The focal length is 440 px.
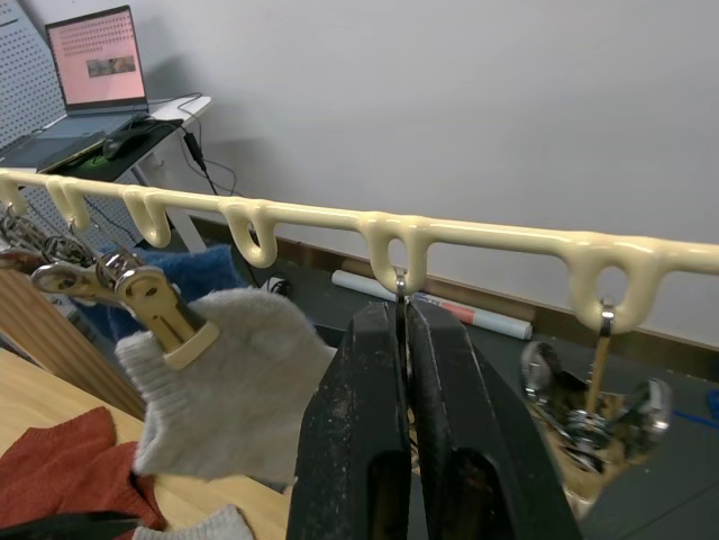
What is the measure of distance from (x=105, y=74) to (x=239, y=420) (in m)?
1.19

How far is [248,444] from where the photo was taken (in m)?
0.18

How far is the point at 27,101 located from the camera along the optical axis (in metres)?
1.25

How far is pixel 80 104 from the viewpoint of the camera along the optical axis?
113.0 cm

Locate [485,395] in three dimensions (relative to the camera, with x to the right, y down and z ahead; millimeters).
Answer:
(20, 20, 67)

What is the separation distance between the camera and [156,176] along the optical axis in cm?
100.1

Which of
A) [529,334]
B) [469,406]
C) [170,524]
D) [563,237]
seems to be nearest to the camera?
[469,406]

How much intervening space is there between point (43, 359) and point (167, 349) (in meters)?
0.38

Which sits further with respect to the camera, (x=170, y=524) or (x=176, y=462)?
(x=170, y=524)

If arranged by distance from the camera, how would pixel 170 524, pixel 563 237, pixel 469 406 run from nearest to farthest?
pixel 469 406 → pixel 563 237 → pixel 170 524

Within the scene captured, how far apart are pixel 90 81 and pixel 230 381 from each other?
122.9 centimetres

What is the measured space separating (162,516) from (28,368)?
0.858 ft

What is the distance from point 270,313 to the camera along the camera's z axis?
17.2 centimetres

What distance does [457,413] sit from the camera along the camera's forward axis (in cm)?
6.2

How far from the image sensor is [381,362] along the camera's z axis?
2.84 inches

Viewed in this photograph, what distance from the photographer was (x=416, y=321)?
0.292ft

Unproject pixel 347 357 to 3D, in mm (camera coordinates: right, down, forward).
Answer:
(-2, 16, 75)

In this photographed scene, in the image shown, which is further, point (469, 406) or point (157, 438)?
point (157, 438)

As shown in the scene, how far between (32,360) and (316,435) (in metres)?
0.51

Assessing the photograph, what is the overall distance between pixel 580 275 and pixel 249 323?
11.8 cm

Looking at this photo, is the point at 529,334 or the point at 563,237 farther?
the point at 529,334

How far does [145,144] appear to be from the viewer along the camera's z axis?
2.992 ft

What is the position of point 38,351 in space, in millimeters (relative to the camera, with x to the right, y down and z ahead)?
(-316, 86, 425)
